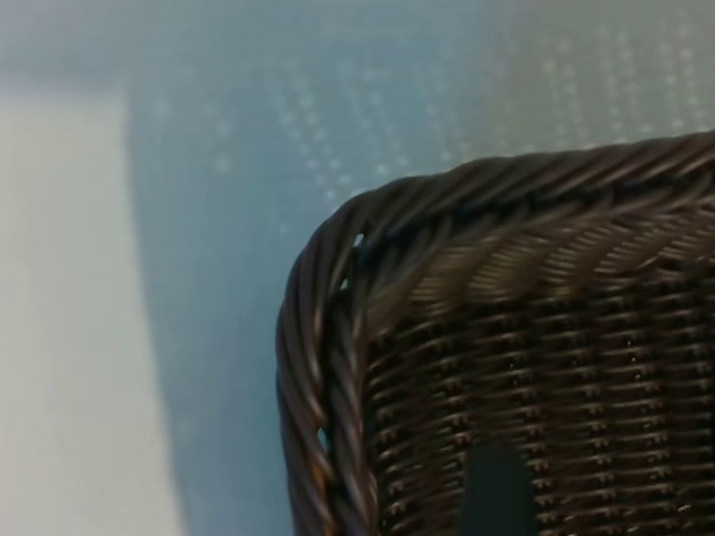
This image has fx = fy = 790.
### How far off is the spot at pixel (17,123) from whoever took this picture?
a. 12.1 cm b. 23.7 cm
b

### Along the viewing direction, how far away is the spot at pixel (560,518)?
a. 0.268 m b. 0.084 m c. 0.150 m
a

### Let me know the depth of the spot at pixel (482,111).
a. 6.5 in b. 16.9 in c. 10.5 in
c

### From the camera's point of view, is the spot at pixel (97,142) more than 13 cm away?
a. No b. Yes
b

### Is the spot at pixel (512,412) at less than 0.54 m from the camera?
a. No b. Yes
b

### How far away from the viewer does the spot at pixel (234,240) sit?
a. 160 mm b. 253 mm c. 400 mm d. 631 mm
b

